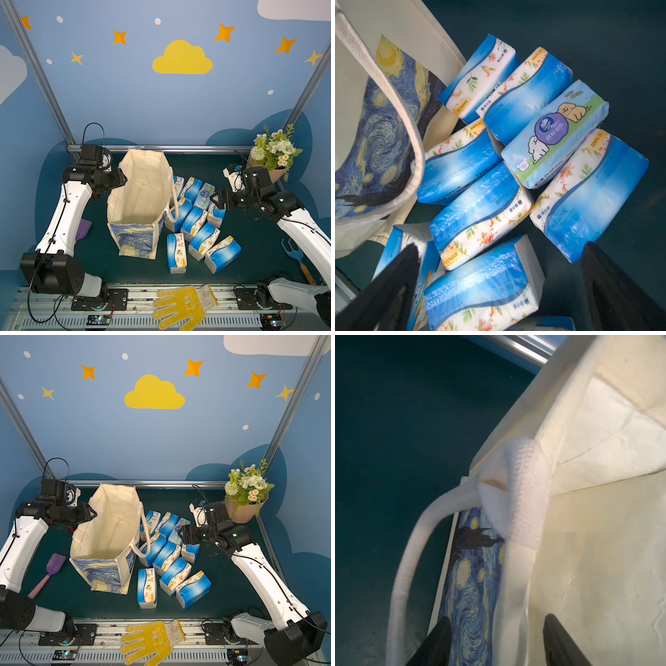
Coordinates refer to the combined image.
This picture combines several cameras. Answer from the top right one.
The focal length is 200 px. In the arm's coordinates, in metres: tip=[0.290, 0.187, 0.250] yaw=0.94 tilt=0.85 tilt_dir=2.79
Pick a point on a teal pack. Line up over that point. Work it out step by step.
Teal pack: at (552, 136)
Where the gripper would land: (541, 234)
Gap right in the picture ≈ 0.030 m
Gap up in the picture ≈ 0.110 m
Picture right, in the arm's axes = (cos(yaw), sin(yaw)) = (cos(0.94), sin(0.94)) = (0.590, 0.808)
Picture up, in the arm's axes = (-sin(yaw), cos(yaw)) = (-0.808, 0.590)
Move = gap right × picture right + gap up × picture up = 0.030 × (0.590, 0.808) + 0.110 × (-0.808, 0.590) = (-0.071, 0.089) m
Target = tip + move = (0.290, 0.187) + (-0.071, 0.089) = (0.219, 0.276) m
Length of the move = √((-0.071)² + 0.089²) = 0.114 m
Lined up already (within 0.02 m)? 0.114 ≥ 0.02, so no
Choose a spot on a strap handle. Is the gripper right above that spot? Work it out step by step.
Strap handle: at (383, 80)
Where the gripper would land: (541, 234)
Gap right in the picture ≈ -0.119 m
Gap up in the picture ≈ 0.134 m
Picture right, in the arm's axes = (cos(yaw), sin(yaw)) = (cos(0.94), sin(0.94)) = (0.590, 0.808)
Picture up, in the arm's axes = (-sin(yaw), cos(yaw)) = (-0.808, 0.590)
Move = gap right × picture right + gap up × picture up = -0.119 × (0.590, 0.808) + 0.134 × (-0.808, 0.590) = (-0.178, -0.017) m
Target = tip + move = (0.290, 0.187) + (-0.178, -0.017) = (0.112, 0.170) m
Length of the move = √((-0.178)² + (-0.017)²) = 0.179 m
Lined up (within 0.02 m)? 0.179 ≥ 0.02, so no
